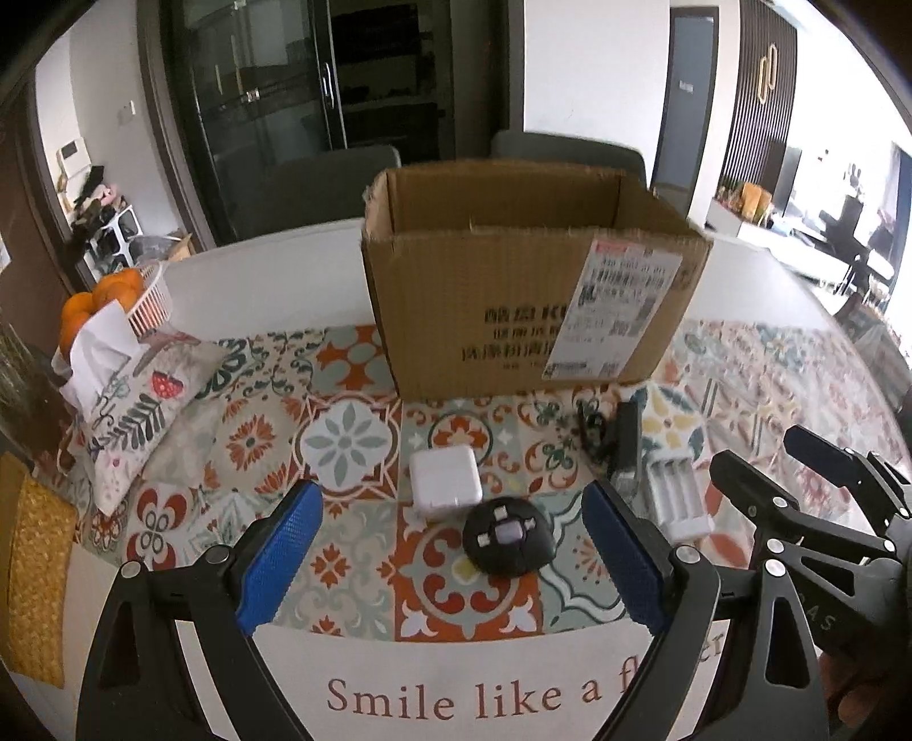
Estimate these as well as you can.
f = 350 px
Question: How much is the width of the white power adapter at [444, 474] (cm)?
Answer: Around 4 cm, I'd say.

Question: Report the depth value at the cardboard box at [476, 253]. Answer in cm.
Answer: It's about 19 cm away.

Question: Depth estimate for the white power adapter at [444, 474], please. Answer in cm.
Answer: It's about 22 cm away.

Question: Say the depth of the floral tissue pouch at [153, 382]. Answer in cm.
Answer: Depth: 26 cm.

